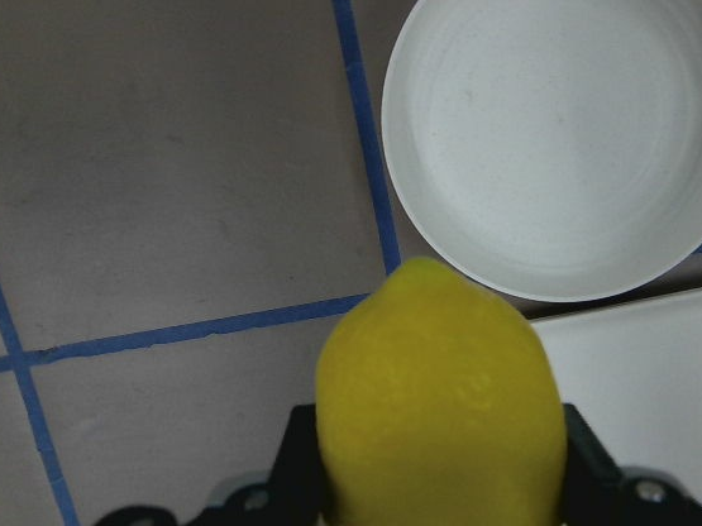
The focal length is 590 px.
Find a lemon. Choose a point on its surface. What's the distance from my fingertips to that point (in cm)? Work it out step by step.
Where the fingertips would meet: at (432, 434), depth ≈ 16.0 cm
Lemon: at (442, 431), depth ≈ 12.0 cm
Forward = object depth − fingertip depth = 12.0 − 16.0 = -4.0 cm
Right of the fingertips ≈ -0.1 cm
Down from the fingertips ≈ -1.5 cm
Total distance = √(forward² + right² + down²) = √((-4.0)² + (-0.1)² + (-1.5)²) = 4.3 cm
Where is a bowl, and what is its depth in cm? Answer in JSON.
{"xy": [573, 95], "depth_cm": 32.4}
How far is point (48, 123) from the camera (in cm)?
33.0
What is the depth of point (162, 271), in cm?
34.8
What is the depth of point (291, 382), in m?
0.36
